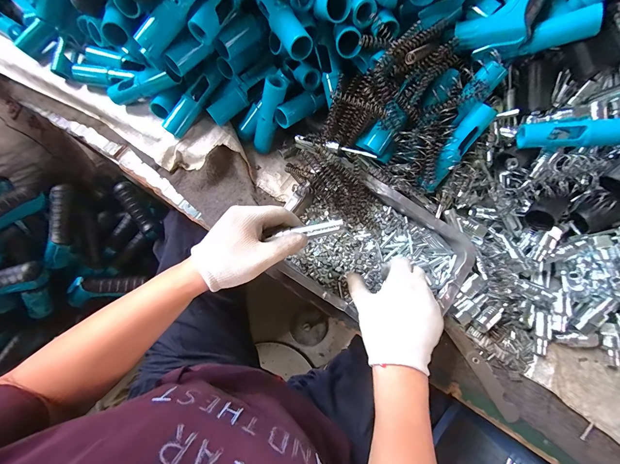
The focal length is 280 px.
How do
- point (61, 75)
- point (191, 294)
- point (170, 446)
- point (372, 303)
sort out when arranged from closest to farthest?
point (170, 446)
point (191, 294)
point (372, 303)
point (61, 75)

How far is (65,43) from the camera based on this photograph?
444mm

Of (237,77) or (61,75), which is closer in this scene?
(237,77)

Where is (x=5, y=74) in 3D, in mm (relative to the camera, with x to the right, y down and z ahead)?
(-541, -280, 492)

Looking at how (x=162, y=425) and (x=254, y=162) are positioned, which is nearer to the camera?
(x=162, y=425)

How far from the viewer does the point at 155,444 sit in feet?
0.739

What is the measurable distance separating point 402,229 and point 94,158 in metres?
1.020

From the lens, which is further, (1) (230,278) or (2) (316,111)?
(2) (316,111)

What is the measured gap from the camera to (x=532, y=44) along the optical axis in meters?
0.324

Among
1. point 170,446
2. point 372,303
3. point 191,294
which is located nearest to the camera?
point 170,446

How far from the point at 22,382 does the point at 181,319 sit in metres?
0.226

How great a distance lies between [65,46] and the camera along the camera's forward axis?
0.448m

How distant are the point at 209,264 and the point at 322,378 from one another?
387 millimetres

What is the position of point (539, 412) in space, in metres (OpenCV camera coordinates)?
(0.285, 0.225, 0.344)

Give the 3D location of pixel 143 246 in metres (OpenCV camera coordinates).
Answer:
(-0.334, 0.030, 0.555)

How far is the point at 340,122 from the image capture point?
1.209ft

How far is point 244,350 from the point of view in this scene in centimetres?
53.8

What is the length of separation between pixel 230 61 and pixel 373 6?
0.612 feet

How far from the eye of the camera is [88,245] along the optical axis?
0.483 metres

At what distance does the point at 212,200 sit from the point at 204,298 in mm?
191

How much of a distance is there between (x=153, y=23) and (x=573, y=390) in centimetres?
67.4

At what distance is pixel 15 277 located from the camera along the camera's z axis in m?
0.404

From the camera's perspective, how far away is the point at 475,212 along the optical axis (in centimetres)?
40.5
